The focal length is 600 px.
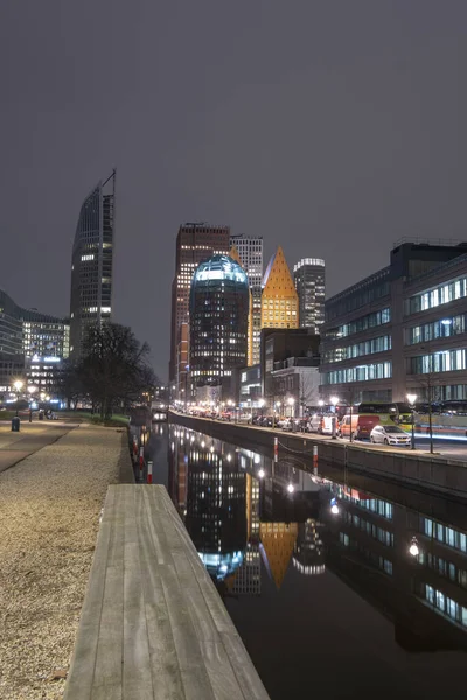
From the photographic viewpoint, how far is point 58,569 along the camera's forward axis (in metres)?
9.37

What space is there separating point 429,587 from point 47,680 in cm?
1090

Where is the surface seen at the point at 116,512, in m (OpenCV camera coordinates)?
(-2.57, 3.56, 13.12)

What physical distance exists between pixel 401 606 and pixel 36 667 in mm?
9072

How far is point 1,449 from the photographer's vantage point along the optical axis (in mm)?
31344

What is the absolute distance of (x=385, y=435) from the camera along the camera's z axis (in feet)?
141

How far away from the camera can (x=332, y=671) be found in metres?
9.27

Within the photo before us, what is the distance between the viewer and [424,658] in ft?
33.0

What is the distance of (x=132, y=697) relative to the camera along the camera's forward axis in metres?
4.76

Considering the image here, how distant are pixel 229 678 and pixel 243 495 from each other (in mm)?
25517

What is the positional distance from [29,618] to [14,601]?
30.2 inches

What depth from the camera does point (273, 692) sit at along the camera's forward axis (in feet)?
28.2

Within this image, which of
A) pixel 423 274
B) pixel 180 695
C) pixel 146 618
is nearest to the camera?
pixel 180 695

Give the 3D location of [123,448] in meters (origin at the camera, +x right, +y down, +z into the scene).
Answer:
(-6.36, 5.69, 34.56)

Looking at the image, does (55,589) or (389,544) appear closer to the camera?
(55,589)

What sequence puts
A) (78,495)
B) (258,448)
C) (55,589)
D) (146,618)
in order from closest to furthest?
(146,618) < (55,589) < (78,495) < (258,448)

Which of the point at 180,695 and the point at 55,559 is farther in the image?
the point at 55,559

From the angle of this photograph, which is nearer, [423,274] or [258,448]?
[258,448]

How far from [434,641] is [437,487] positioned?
57.8ft

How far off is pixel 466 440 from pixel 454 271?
83.3 feet

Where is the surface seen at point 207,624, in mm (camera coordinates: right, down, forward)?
(-286, 2995, 6527)

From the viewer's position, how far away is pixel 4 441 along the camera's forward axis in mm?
37500

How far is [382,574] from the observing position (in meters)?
15.3
